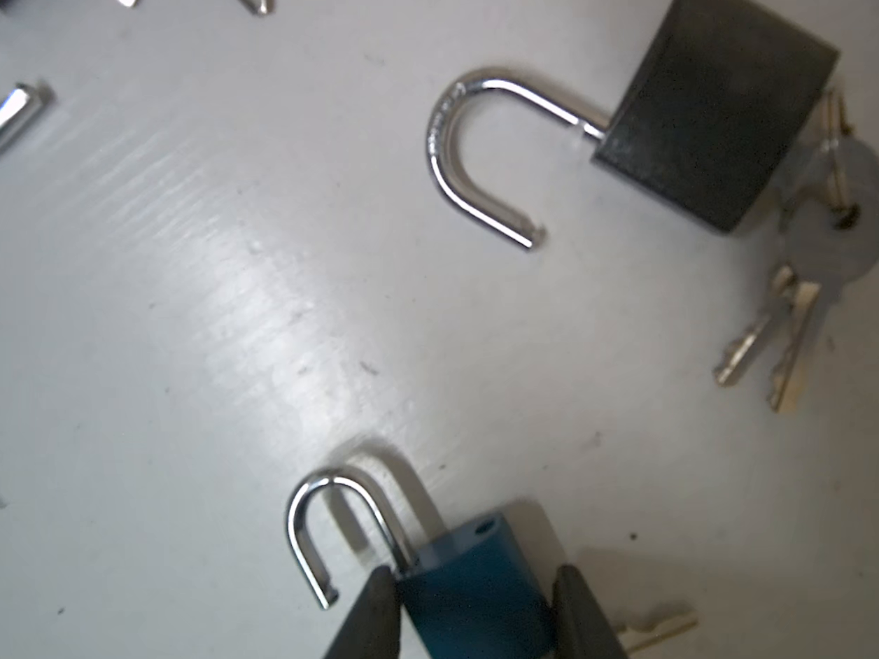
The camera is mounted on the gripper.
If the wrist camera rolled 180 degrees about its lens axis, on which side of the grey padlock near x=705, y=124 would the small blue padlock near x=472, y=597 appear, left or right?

Right.

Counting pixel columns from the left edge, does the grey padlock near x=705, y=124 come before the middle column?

No.

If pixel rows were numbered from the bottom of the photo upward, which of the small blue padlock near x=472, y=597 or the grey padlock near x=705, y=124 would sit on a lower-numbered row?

The small blue padlock.

